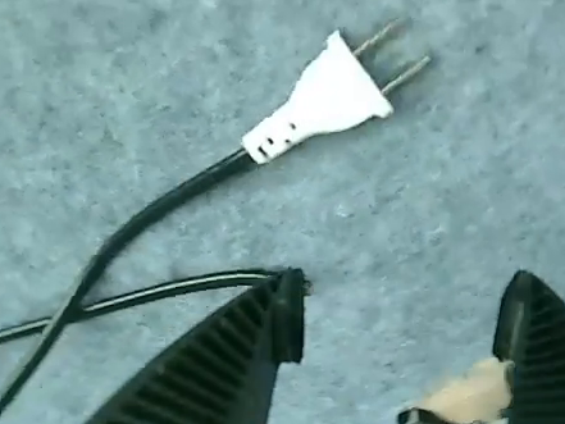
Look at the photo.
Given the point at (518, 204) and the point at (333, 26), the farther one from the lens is the point at (518, 204).
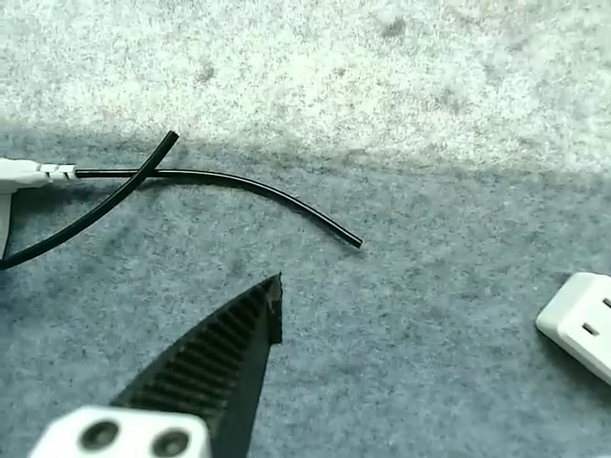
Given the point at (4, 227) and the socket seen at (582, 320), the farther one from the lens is the point at (4, 227).
